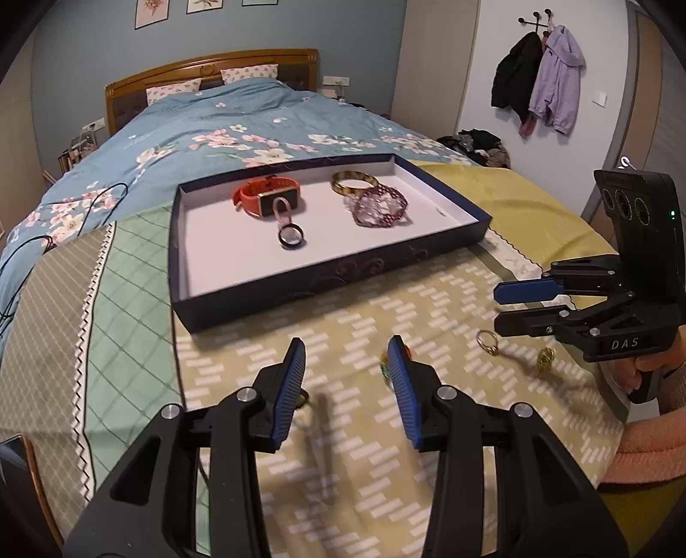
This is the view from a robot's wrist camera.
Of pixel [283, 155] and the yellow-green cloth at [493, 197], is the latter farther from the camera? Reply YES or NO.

NO

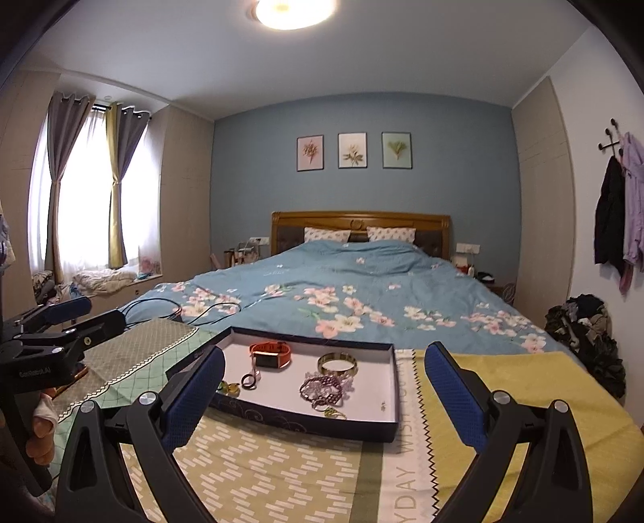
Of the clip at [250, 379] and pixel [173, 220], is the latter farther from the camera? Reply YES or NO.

YES

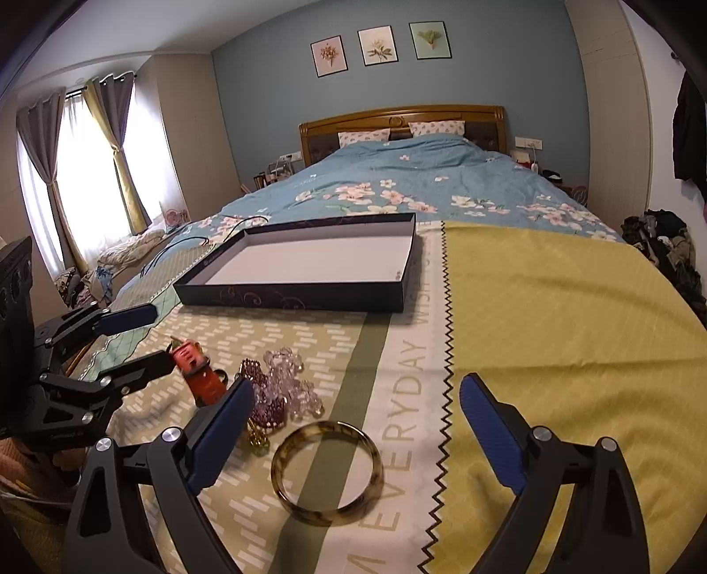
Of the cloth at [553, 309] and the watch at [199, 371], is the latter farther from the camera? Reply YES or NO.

NO

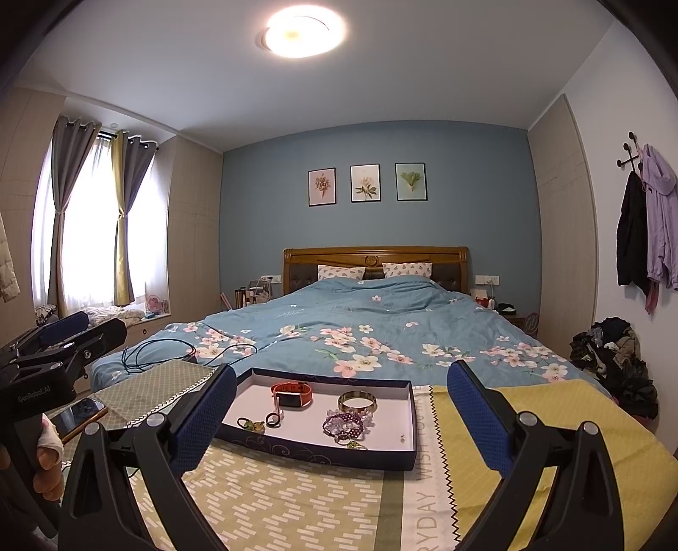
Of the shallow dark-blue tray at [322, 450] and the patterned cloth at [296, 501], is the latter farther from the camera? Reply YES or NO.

NO

